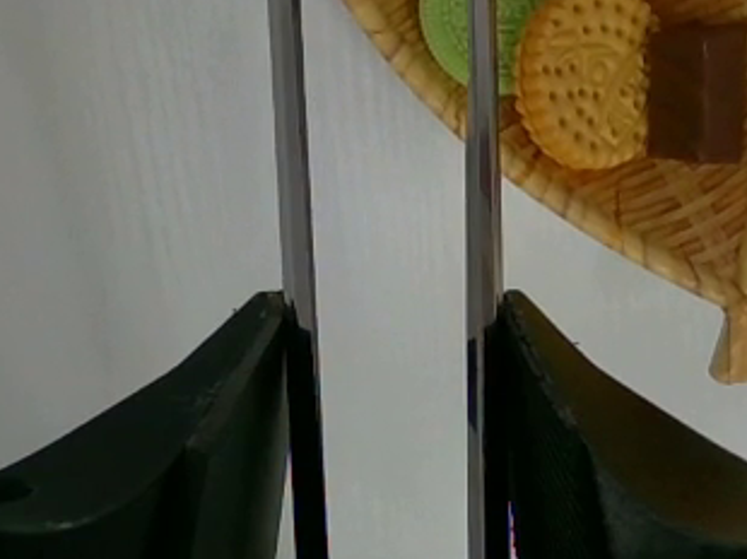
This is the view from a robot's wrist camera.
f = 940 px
I need the length of the brown cube at (695, 59). Answer in mm. No need to be exact. Number only. 35
Set the gripper width for the brown cube at (695, 59): how wide is it in mm? No need to be exact. Number only. 24
What's the distance between the yellow biscuit at (581, 78) and the brown cube at (695, 59) in mm? No need to be exact. Number only. 29
